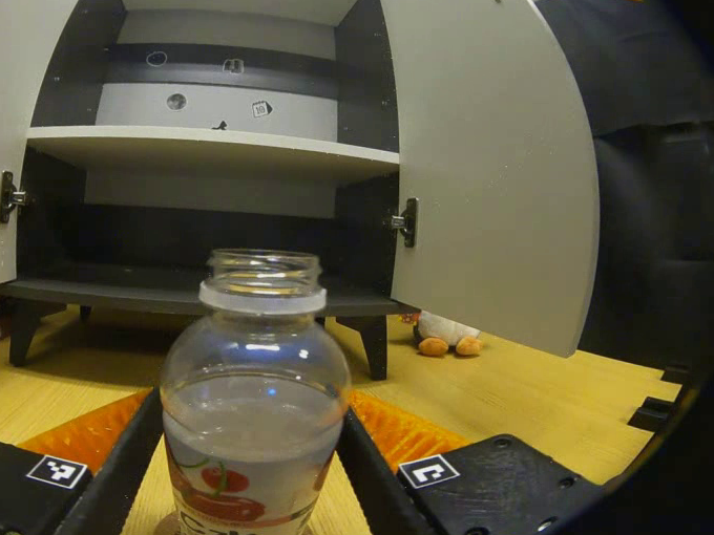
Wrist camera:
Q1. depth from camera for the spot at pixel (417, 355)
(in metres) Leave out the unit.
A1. 0.572

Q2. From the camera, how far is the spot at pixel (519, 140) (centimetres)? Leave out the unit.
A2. 24.3

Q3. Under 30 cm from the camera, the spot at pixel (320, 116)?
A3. no

